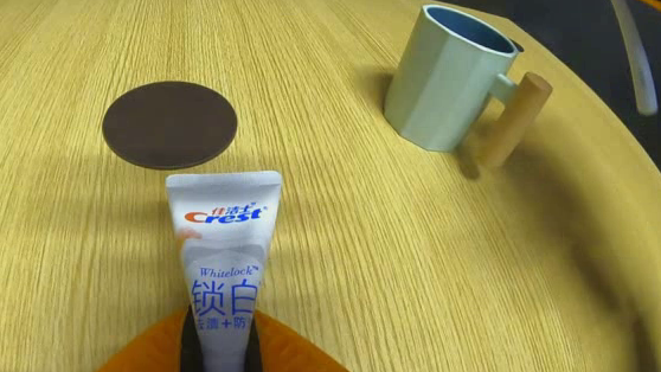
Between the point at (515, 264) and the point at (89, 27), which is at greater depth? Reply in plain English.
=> The point at (89, 27) is further away.
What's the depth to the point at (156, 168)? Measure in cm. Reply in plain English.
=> About 20.5 cm from the camera.
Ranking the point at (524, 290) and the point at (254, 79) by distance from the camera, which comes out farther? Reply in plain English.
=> The point at (254, 79) lies farther out.
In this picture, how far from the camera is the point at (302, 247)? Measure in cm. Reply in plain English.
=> That's 20.3 cm.
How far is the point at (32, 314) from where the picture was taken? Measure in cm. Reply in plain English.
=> Roughly 12.7 cm.
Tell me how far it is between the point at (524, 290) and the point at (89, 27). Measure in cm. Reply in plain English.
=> Around 45.2 cm.
